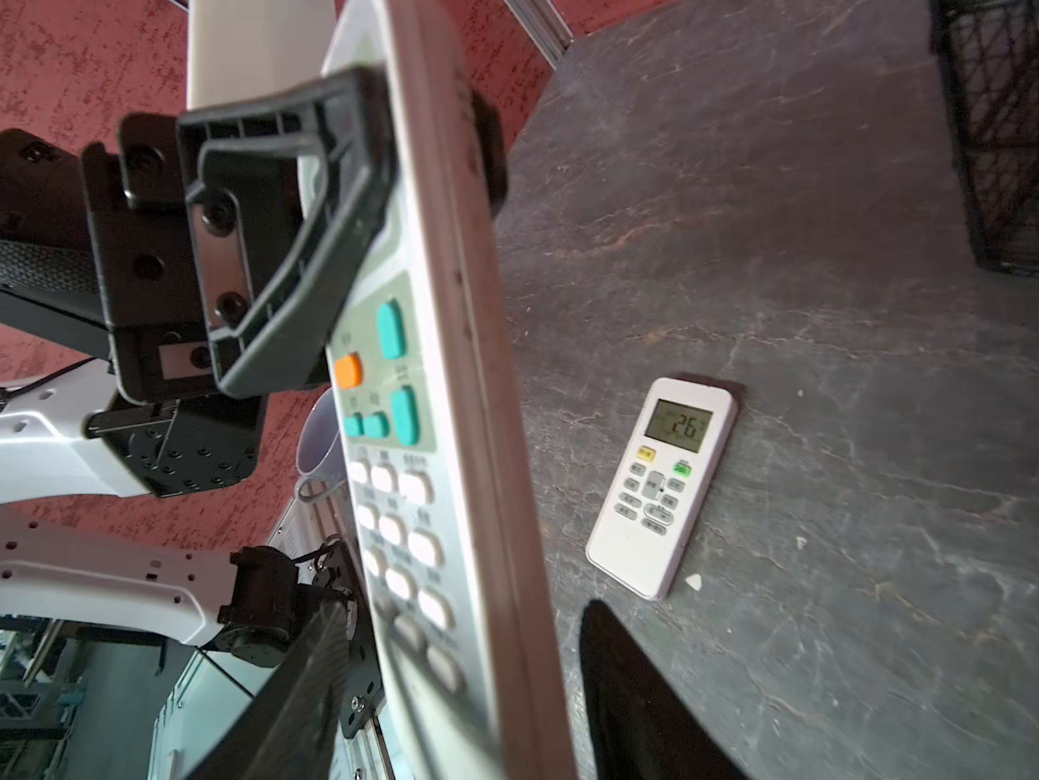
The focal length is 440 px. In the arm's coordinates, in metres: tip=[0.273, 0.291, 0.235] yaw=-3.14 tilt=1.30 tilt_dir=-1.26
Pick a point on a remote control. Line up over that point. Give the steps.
Remote control: pixel (418, 350)
Going straight down, the gripper lands at: (783, 703)
Gap right in the picture ≈ 0.039 m (as if seen from straight overhead; perspective puts the point's pixel left of the landing spot)
Gap up in the picture ≈ 0.023 m
Picture right, in the arm's axes = (cos(yaw), sin(yaw)) = (cos(-3.14), sin(-3.14)) = (-1.000, -0.002)
Picture up, in the arm's axes = (-sin(yaw), cos(yaw)) = (0.002, -1.000)
Move = gap right · picture right + gap up · picture up = 0.039 · (-1.000, -0.002) + 0.023 · (0.002, -1.000) = (-0.039, -0.023) m
Goal = tip + move = (0.273, 0.291) + (-0.039, -0.023) = (0.234, 0.268) m
Length of the move = √((-0.039)² + (-0.023)²) = 0.045 m
Already lined up (within 0.02 m)? 0.045 ≥ 0.02, so no
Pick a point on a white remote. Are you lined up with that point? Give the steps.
White remote: pixel (656, 494)
Going straight down, the gripper lands at: (783, 703)
Gap right in the picture ≈ -0.022 m
Gap up in the picture ≈ 0.104 m
Picture right, in the arm's axes = (cos(yaw), sin(yaw)) = (cos(-3.14), sin(-3.14)) = (-1.000, -0.002)
Picture up, in the arm's axes = (-sin(yaw), cos(yaw)) = (0.002, -1.000)
Move = gap right · picture right + gap up · picture up = -0.022 · (-1.000, -0.002) + 0.104 · (0.002, -1.000) = (0.022, -0.104) m
Goal = tip + move = (0.273, 0.291) + (0.022, -0.104) = (0.295, 0.187) m
Length of the move = √(0.022² + (-0.104)²) = 0.106 m
Lined up (within 0.02 m)? 0.106 ≥ 0.02, so no
